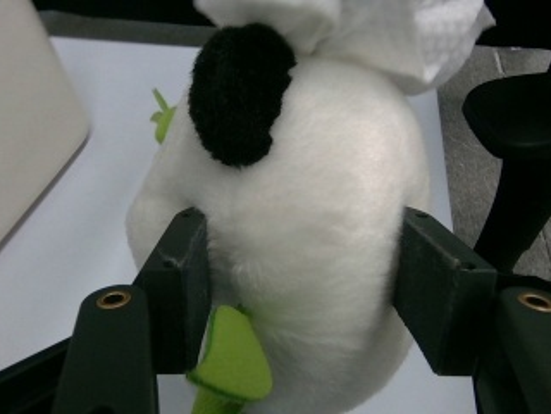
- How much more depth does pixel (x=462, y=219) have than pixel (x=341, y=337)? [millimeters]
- 1005 mm
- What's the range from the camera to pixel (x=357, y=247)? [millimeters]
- 85 mm
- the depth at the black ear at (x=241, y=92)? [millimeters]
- 83 mm
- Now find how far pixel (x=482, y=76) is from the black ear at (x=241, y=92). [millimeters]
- 1634 mm
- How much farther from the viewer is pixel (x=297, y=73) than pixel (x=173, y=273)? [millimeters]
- 39 mm
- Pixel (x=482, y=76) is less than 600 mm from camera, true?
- no
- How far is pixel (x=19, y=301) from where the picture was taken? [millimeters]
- 271 mm
